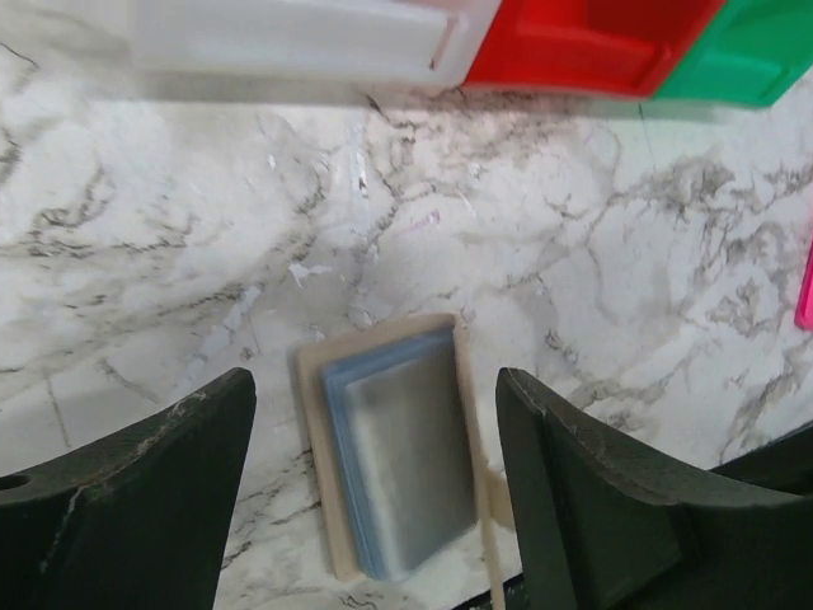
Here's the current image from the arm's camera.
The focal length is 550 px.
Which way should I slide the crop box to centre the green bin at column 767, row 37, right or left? right
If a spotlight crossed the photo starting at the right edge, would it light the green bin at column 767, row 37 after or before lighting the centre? before
